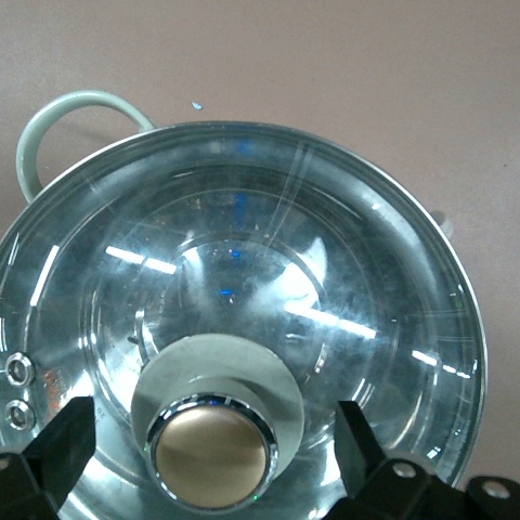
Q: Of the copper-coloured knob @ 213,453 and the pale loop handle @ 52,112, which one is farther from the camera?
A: Farther: the pale loop handle
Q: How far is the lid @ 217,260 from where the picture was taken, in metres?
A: The depth is 0.20 metres.
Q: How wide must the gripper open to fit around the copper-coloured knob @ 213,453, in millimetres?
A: About 37 millimetres across.
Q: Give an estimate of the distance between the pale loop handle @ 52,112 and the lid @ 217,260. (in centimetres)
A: It comes to 10 centimetres.
